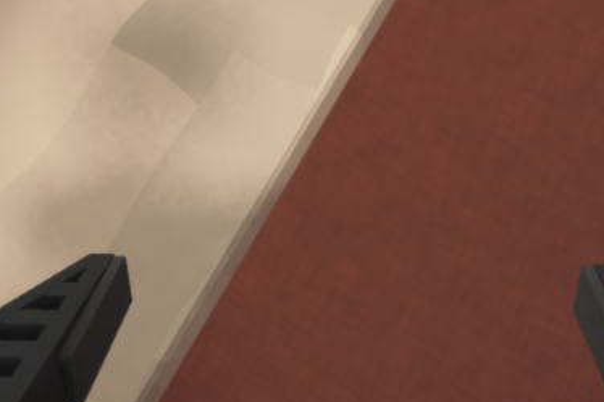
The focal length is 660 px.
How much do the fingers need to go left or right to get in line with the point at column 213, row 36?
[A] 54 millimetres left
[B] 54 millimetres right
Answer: A
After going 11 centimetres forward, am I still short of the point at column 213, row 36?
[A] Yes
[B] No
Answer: A
